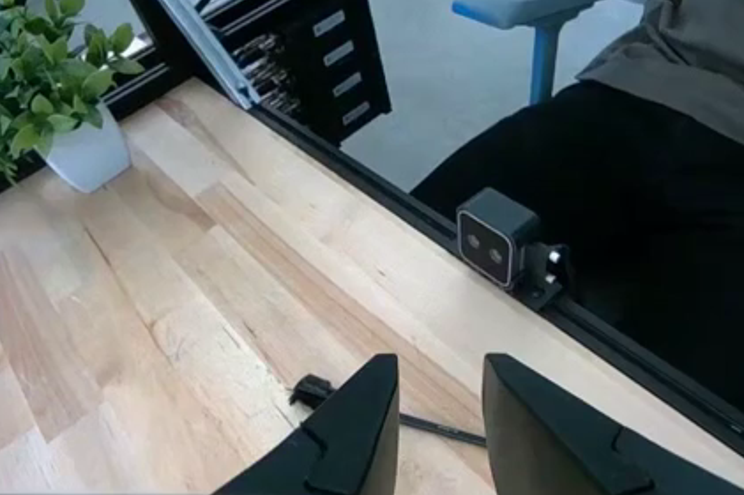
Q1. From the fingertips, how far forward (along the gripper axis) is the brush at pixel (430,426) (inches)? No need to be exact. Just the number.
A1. 7

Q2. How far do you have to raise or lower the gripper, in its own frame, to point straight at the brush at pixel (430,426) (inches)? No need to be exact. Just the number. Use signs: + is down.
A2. 5

